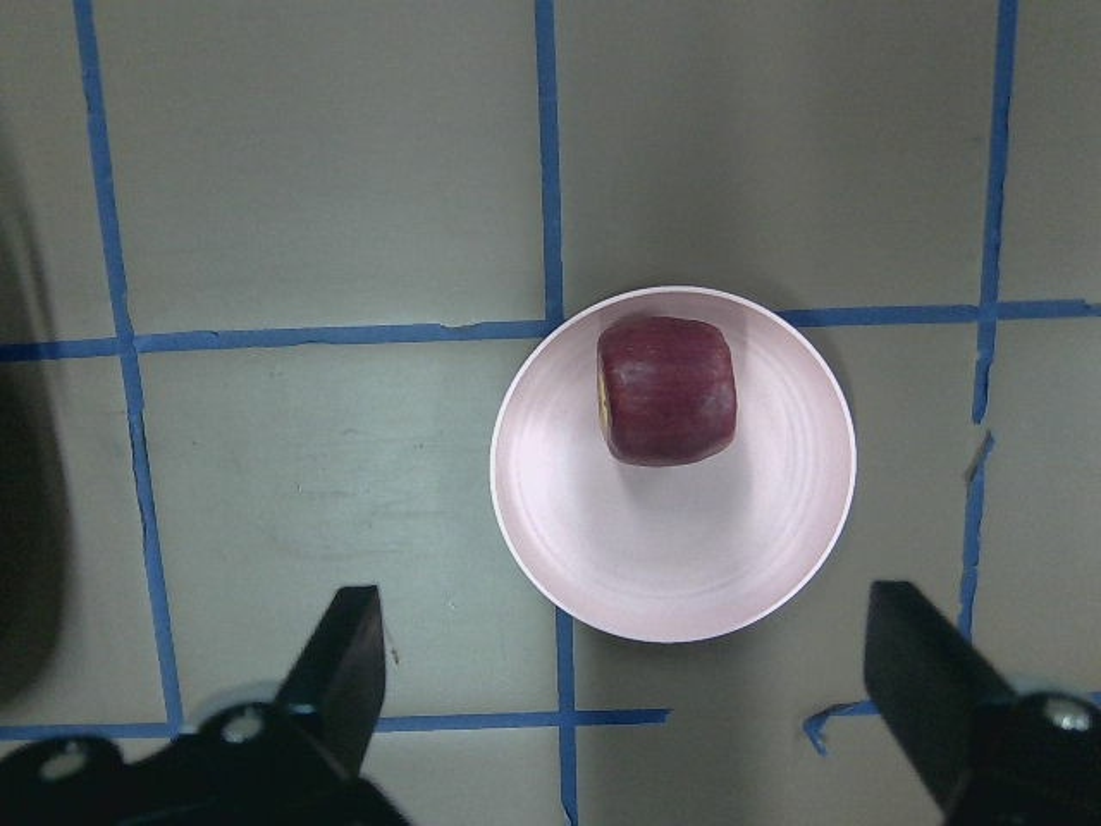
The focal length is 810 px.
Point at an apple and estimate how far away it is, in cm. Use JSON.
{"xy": [663, 369], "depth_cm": 38.3}
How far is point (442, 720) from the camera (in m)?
0.489
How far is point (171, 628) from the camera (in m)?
0.478
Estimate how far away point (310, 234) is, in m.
0.435
